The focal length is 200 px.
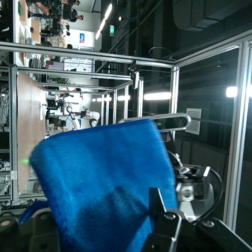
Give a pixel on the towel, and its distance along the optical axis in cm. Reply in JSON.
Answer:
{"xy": [109, 183], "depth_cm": 14.3}

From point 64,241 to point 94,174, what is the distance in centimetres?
4.3

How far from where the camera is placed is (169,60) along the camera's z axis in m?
1.371

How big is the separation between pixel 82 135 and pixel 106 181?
3.7 cm

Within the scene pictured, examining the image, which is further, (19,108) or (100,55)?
(19,108)

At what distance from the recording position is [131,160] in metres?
0.157

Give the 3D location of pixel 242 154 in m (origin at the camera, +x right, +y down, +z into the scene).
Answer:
(0.507, 0.125, 0.879)

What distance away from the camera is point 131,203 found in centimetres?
14.3

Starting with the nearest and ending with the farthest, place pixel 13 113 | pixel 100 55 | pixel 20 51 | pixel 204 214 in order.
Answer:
pixel 204 214 < pixel 20 51 < pixel 100 55 < pixel 13 113

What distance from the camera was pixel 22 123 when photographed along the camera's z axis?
74.50 inches

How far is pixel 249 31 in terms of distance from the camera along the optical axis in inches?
31.98

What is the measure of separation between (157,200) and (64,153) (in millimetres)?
69

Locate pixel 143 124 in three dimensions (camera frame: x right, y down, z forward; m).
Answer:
(0.015, -0.001, 0.171)

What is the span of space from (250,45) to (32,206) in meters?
0.976

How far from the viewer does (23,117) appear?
6.361 feet

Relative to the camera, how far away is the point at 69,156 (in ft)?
0.438

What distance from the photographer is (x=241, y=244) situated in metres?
0.091

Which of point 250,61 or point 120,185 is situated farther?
point 250,61
